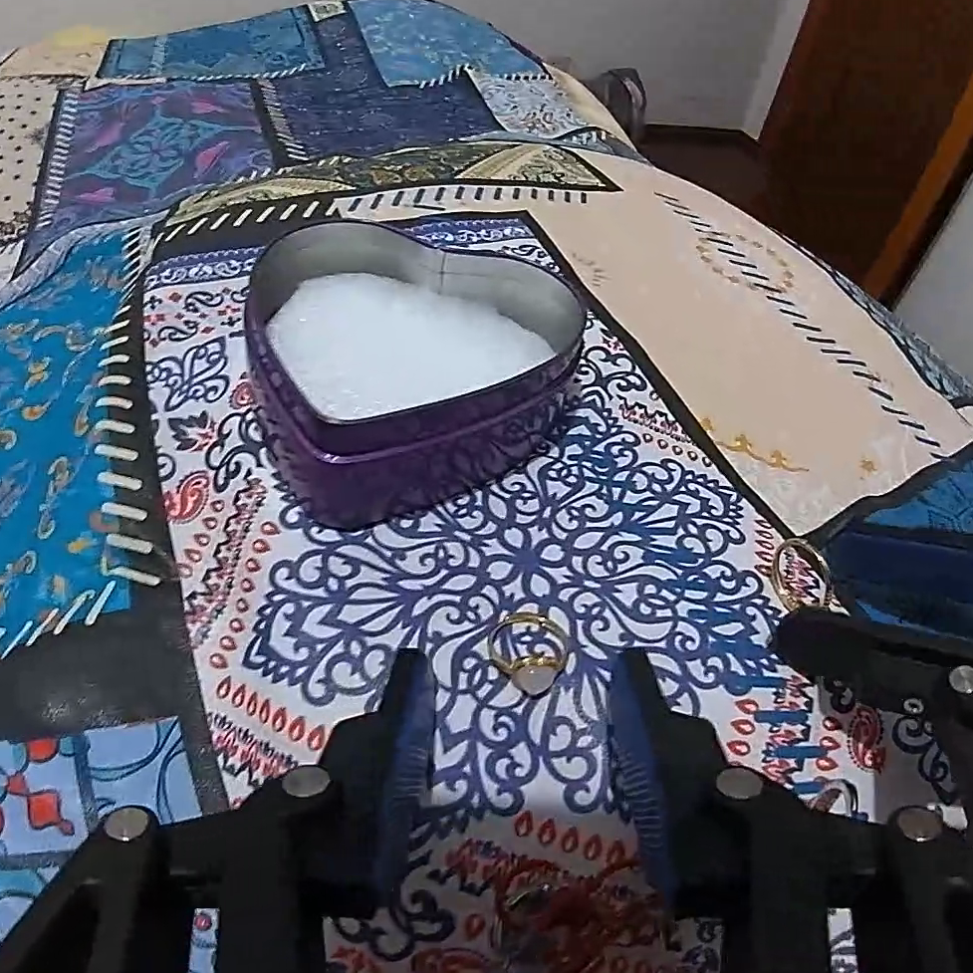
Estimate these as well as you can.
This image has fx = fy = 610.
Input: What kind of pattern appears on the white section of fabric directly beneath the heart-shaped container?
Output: Swirling dark blue scrollwork with red motifs
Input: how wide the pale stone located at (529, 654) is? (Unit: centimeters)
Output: The pale stone located at (529, 654) is approximately 1.8 cm in width.
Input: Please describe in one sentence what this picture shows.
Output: A black gripper is positioned over a bed with a colourful patchwork-print cover, on which lie several rings and an open purple heart-shaped tin with white padding inside.
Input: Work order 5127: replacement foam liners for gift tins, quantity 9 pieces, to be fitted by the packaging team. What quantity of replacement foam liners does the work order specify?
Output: 9 pieces
